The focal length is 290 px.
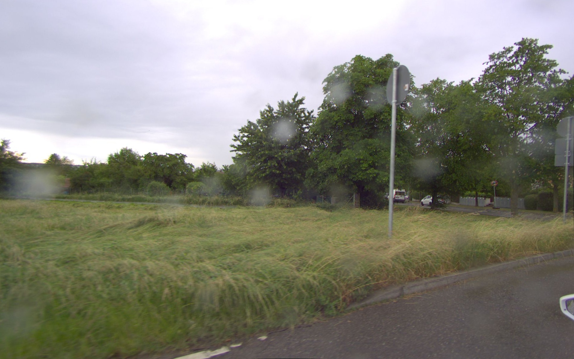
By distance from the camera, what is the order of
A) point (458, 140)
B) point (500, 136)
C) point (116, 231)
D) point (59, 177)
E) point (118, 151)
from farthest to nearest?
point (118, 151) > point (59, 177) > point (458, 140) > point (500, 136) > point (116, 231)

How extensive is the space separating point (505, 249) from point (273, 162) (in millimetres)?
16876

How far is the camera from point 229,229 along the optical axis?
329 inches

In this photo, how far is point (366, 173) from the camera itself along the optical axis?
743 inches

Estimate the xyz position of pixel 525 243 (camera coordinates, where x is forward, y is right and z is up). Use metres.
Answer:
(6.41, 5.15, -1.29)

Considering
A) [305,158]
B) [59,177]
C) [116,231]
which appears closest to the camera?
[116,231]

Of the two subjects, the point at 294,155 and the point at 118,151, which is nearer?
the point at 294,155

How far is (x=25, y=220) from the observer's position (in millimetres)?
8510

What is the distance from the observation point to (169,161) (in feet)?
148

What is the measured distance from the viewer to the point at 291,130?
81.6 ft

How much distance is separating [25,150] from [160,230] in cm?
3653

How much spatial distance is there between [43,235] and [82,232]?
83 cm

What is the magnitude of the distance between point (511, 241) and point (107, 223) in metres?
9.91

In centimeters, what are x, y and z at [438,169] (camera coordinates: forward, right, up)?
(2701, 1367, 107)

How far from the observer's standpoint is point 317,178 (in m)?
21.3

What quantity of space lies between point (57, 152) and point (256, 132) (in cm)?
4832

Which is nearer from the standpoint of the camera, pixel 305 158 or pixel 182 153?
pixel 305 158

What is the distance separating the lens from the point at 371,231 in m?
5.73

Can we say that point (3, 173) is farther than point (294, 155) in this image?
Yes

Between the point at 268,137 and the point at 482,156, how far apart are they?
16.1m

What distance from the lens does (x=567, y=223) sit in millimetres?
7318

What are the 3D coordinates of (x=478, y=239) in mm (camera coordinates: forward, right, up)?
(5623, 3611, -1062)

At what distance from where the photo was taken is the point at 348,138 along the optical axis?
65.4 ft
